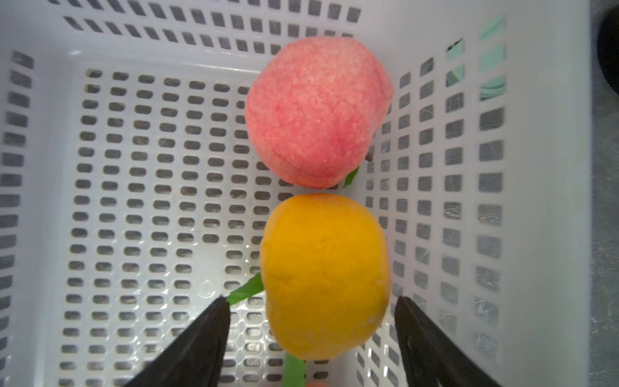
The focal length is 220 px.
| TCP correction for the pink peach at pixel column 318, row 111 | Right by 0.002 m; up by 0.074 m |
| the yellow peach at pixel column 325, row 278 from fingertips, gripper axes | Right by 0.005 m; up by 0.018 m; forward by 0.001 m |
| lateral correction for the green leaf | Left by 0.040 m |
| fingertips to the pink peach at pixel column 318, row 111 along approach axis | 0.031 m |
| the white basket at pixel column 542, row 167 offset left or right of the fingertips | Right by 0.068 m |
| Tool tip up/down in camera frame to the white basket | Up |
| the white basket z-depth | 0.064 m |
